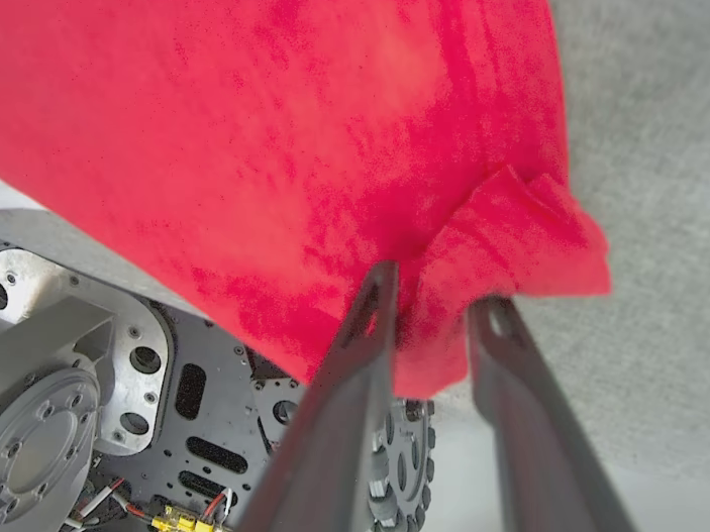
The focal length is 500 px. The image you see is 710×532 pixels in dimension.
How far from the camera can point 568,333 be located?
0.383 feet

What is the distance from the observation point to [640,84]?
0.285 ft

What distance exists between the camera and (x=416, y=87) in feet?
0.32

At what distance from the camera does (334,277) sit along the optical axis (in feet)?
0.41

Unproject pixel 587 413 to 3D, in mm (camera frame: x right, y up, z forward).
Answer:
(61, -39, 125)

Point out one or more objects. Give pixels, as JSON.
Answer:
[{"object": "garment", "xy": [508, 242]}]

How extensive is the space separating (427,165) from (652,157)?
0.05 meters

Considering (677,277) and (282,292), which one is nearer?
(677,277)

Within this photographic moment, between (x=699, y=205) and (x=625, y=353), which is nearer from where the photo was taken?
(x=699, y=205)

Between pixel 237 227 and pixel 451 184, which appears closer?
pixel 451 184

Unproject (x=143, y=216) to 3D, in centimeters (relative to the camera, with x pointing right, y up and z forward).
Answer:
(-5.7, 1.4, 14.4)

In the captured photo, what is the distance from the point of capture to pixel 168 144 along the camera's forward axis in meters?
0.13

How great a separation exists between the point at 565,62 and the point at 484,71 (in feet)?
0.05

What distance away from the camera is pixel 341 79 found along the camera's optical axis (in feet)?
0.33

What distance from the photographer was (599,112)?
9.2cm

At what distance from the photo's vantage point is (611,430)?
0.410 ft

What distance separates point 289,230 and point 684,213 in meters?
0.09

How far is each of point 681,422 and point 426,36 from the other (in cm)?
11.2
